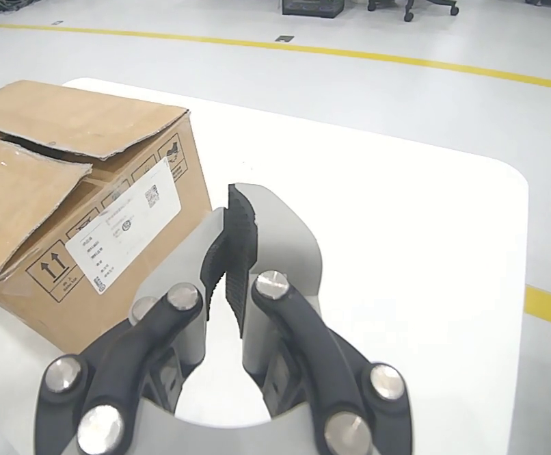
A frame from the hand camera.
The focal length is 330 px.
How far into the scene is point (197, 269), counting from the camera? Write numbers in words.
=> Ten centimetres
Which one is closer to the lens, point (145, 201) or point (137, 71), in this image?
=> Point (145, 201)
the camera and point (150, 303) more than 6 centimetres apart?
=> Yes
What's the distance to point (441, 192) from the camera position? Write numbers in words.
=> Forty-six centimetres
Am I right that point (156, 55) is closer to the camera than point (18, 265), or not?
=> No
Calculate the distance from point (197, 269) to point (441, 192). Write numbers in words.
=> Forty-four centimetres
